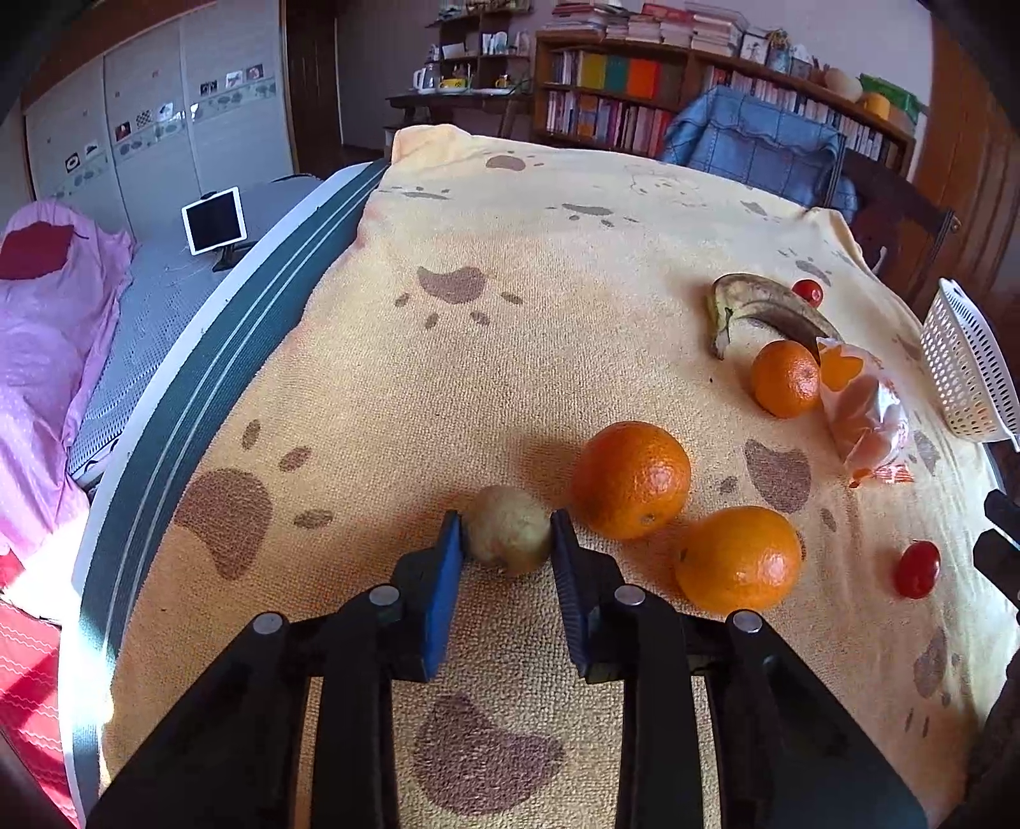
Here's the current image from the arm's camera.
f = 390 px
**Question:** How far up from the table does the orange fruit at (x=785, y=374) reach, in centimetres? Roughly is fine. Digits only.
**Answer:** 4

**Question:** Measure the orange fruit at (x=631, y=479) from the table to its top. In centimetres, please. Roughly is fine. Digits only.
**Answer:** 3

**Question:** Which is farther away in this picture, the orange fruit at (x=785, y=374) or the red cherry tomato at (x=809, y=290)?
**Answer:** red cherry tomato

